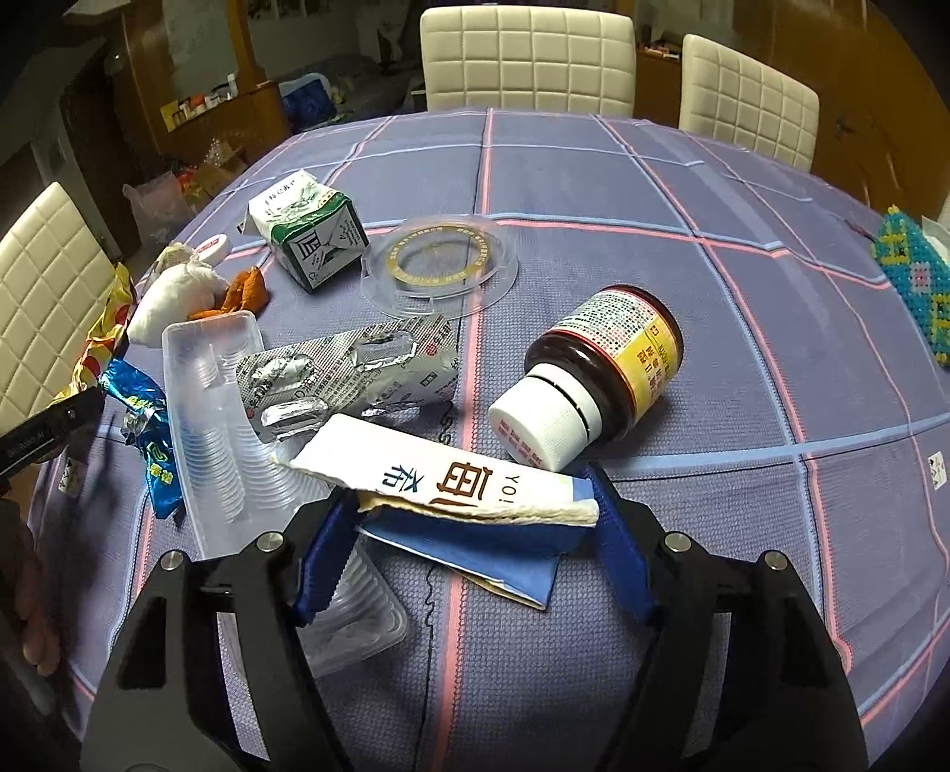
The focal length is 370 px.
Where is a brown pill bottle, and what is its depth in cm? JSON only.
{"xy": [605, 363], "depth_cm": 10.0}
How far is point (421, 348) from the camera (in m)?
0.123
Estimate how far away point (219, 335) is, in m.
0.164
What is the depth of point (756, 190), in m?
0.281
